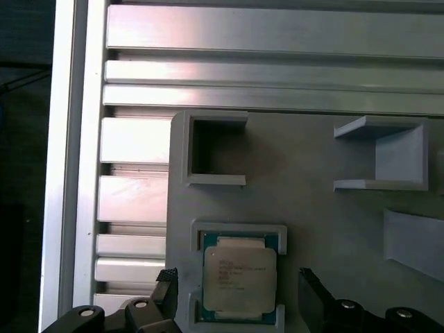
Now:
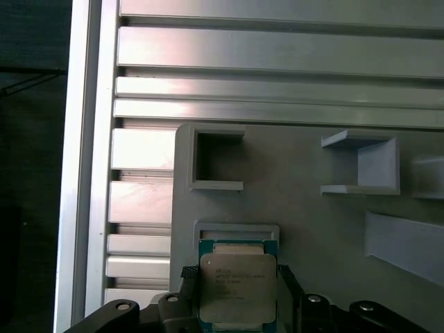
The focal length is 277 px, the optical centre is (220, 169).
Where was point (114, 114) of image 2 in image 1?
[104, 102]
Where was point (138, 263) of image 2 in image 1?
[130, 266]
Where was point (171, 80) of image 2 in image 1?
[166, 63]
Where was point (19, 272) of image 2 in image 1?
[22, 270]
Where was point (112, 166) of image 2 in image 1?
[102, 160]
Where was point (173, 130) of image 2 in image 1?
[169, 118]
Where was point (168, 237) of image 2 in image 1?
[164, 238]
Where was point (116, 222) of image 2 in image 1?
[107, 221]
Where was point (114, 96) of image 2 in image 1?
[104, 82]
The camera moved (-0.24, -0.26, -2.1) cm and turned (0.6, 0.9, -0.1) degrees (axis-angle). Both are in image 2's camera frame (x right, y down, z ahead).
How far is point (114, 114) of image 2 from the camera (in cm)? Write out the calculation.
Match in image 1: (104, 102)
Lens distortion: small
Corrected for the turn = (104, 102) rotated by (-0.6, -0.9, 0.1) degrees = (99, 104)
Disparity in x = 99 − 114 = -15 px
Pixels from centre = 99 − 220 = -121 px
Depth = (focal length × move right − pixels from centre × move ahead) / disparity = (277 × (-0.24) − (-121) × (-2.1)) / (-15) = (-66.48 − 254.1) / (-15) = -320.58 / (-15) = 21.4 cm
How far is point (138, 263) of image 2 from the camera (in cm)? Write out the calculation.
Match in image 1: (130, 266)
Lens distortion: small
Corrected for the turn = (130, 266) rotated by (-0.6, -0.9, 0.1) degrees = (125, 270)
Disparity in x = 125 − 138 = -13 px
Pixels from centre = 125 − 220 = -95 px
Depth = (focal length × move right − pixels from centre × move ahead) / disparity = (277 × (-0.24) − (-95) × (-2.1)) / (-13) = (-66.48 − 199.5) / (-13) = -265.98 / (-13) = 20.5 cm
